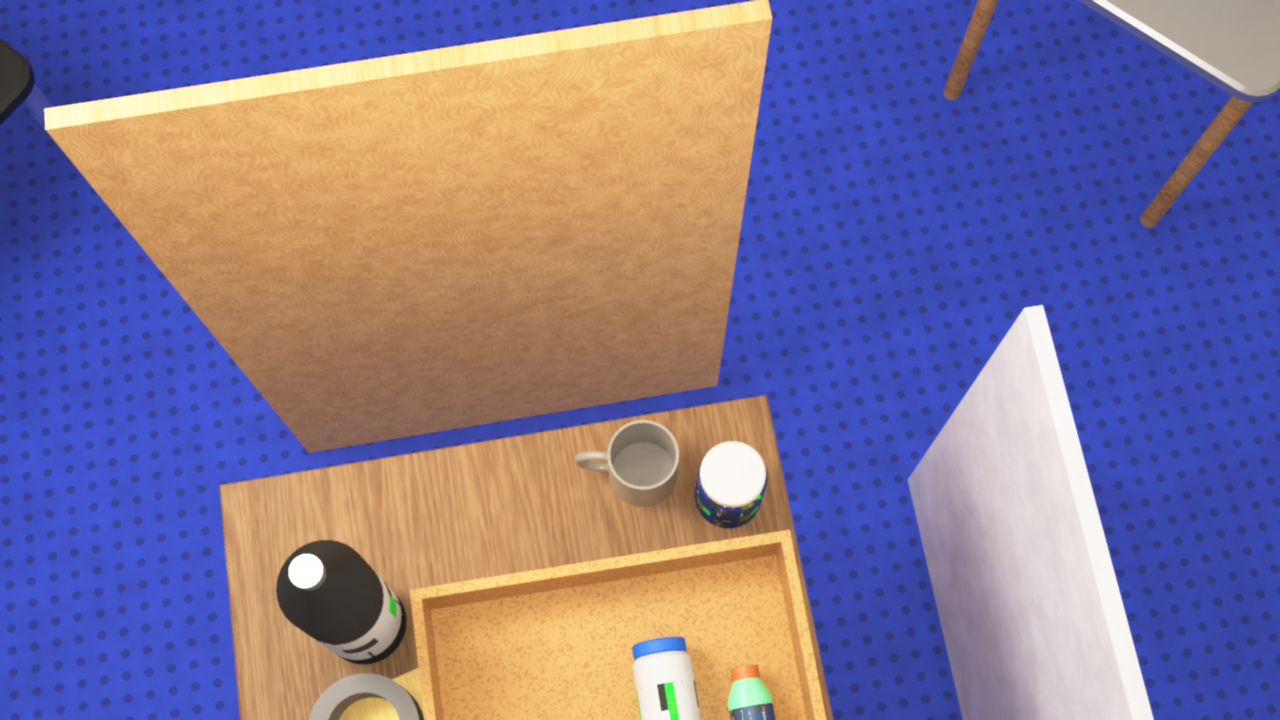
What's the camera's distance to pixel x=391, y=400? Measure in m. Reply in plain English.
From where the picture was taken, pixel x=391, y=400 is about 2.21 m away.
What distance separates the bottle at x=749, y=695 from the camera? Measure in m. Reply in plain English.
The depth of the bottle at x=749, y=695 is 1.60 m.
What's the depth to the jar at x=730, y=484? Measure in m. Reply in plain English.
Measured from the camera, the jar at x=730, y=484 is 1.60 m away.
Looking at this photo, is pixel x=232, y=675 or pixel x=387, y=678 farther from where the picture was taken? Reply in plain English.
Of the two, pixel x=232, y=675 and pixel x=387, y=678, the farther is pixel x=232, y=675.
